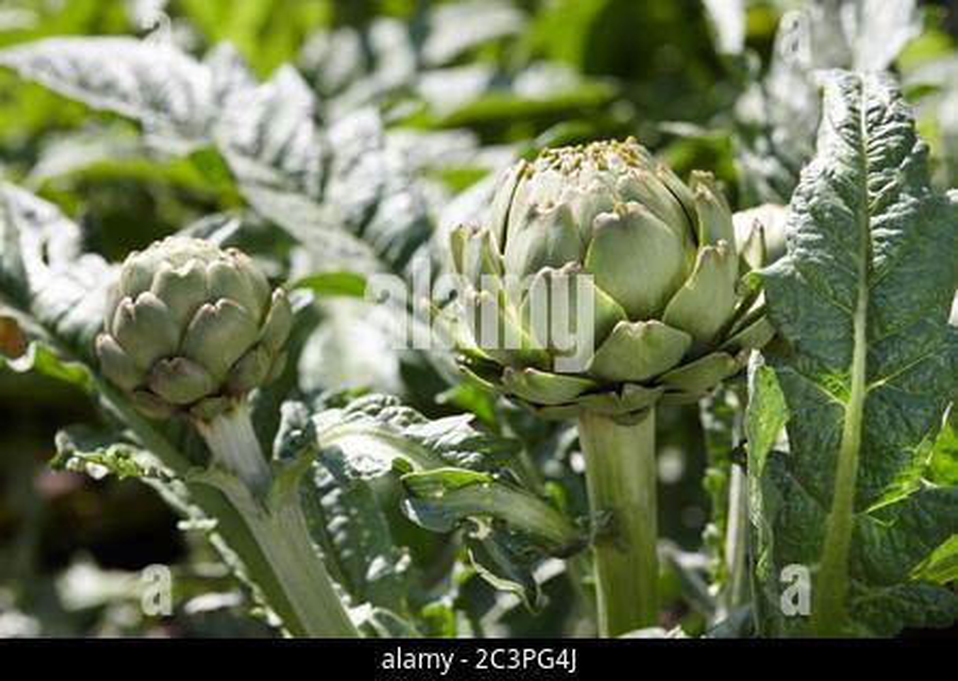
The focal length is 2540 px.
width (the artichoke at [622, 292]):
0.10 metres
